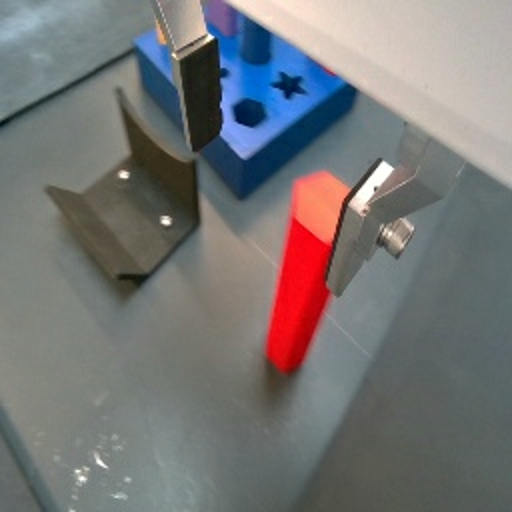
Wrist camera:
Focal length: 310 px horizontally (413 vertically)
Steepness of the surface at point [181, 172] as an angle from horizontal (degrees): 89
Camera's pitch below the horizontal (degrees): 55
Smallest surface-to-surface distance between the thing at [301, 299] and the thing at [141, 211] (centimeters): 12.0
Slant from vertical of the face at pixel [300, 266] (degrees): 0
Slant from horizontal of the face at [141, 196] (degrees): 0
